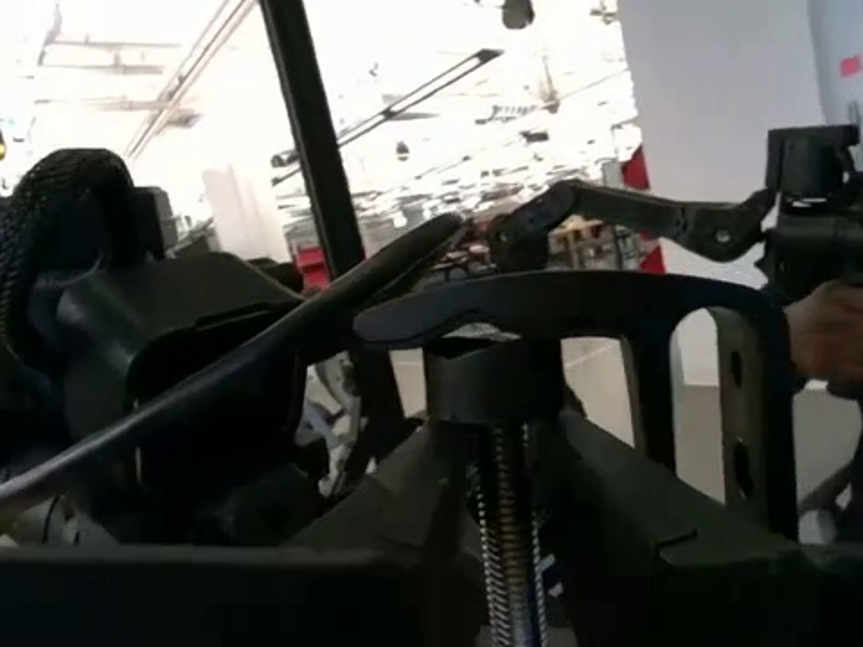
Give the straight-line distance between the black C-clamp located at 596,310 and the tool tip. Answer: About 0.03 m.
